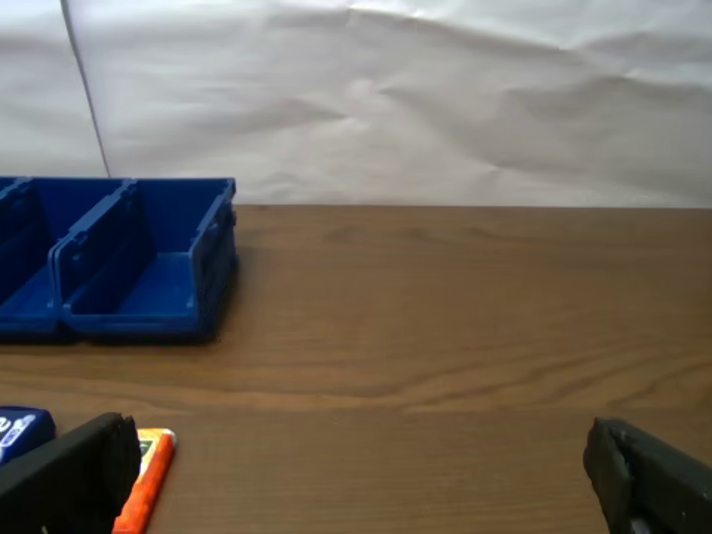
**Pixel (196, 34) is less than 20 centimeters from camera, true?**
nope

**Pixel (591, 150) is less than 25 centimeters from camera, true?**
nope

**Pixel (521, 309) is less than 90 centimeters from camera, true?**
yep

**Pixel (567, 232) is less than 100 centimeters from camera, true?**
yep

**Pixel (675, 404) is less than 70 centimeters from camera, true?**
yep

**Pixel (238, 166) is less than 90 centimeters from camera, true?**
yep

